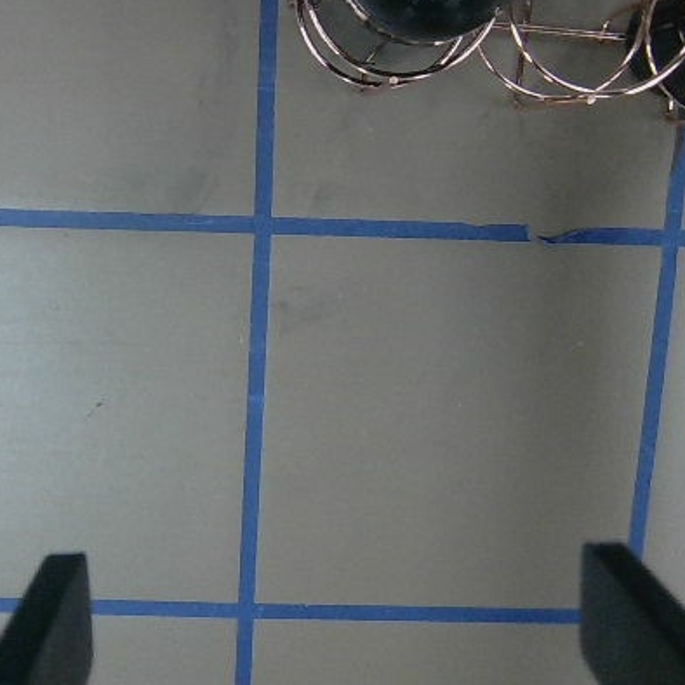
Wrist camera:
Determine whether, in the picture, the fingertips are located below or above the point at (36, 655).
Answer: above
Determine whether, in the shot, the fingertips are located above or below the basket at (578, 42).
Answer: below
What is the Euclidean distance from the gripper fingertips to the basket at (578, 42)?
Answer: ~37.8 centimeters
